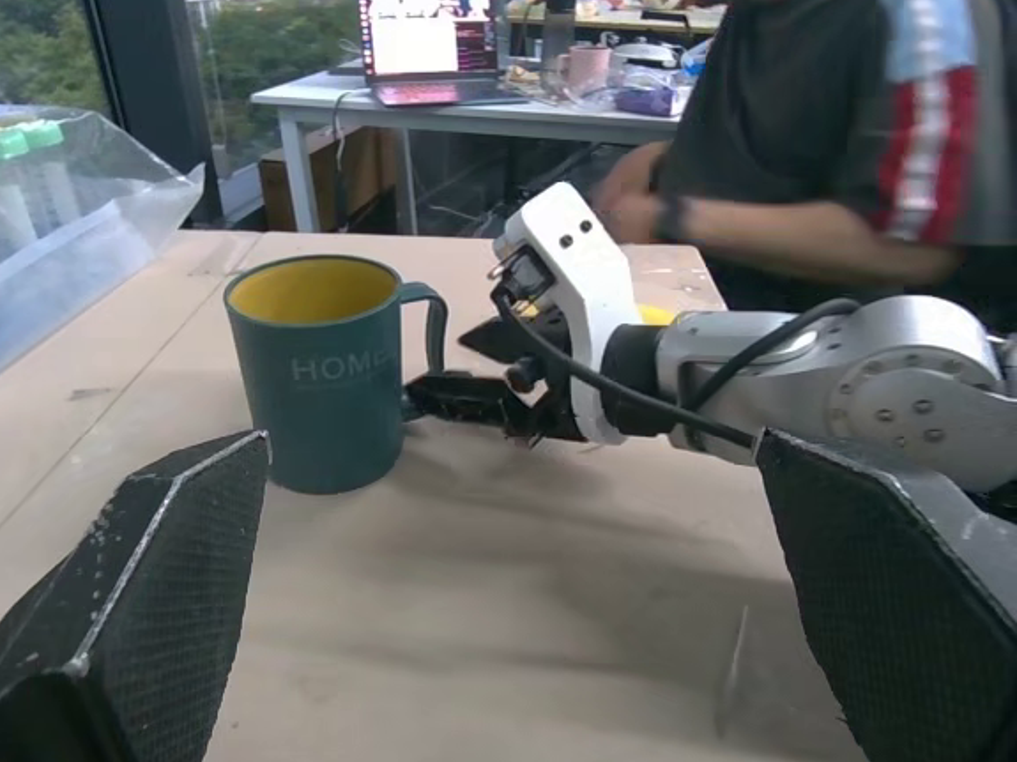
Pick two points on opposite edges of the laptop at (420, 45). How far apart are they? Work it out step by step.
Actual span: about 27.0 cm
Edge pixels: (363, 45), (497, 45)
Apparent span = 497 - 363 = 134 px
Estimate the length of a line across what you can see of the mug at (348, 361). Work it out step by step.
Actual span: about 10.9 cm
Edge pixels: (324, 257), (376, 478)
Apparent span = sqrt((376 - 324)^2 + (478 - 257)^2) = 227 px
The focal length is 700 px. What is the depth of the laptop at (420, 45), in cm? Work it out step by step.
Depth = focal length * actual span / apparent span = 700 * 27.0 / 134 = 141.0 cm
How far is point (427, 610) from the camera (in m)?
0.278
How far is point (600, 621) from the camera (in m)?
0.273
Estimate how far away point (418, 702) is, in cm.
24.5
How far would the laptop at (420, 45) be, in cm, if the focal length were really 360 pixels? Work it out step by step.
Depth = focal length * actual span / apparent span = 360 * 27.0 / 134 = 72.5 cm
